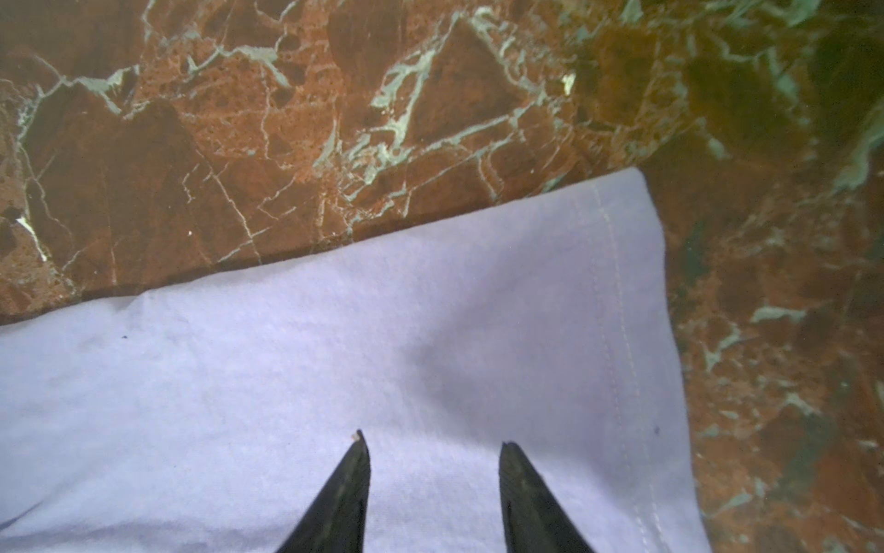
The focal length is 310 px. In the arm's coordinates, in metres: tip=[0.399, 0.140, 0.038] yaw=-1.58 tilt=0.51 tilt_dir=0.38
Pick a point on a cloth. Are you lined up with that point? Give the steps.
Cloth: at (458, 335)
Going straight down, the gripper lands at: (439, 422)
Error right in the picture ≈ 0.007 m
Error up in the picture ≈ 0.031 m
Picture right, in the arm's axes = (cos(yaw), sin(yaw)) = (cos(-1.58), sin(-1.58)) = (-0.009, -1.000)
Picture up, in the arm's axes = (-sin(yaw), cos(yaw)) = (1.000, -0.009)
Move = error right × picture right + error up × picture up = 0.007 × (-0.009, -1.000) + 0.031 × (1.000, -0.009) = (0.031, -0.007) m
Target = tip + move = (0.399, 0.140) + (0.031, -0.007) = (0.430, 0.133) m
Length of the move = √(0.031² + (-0.007)²) = 0.032 m
Lined up (within 0.02 m)? 0.032 ≥ 0.02, so no
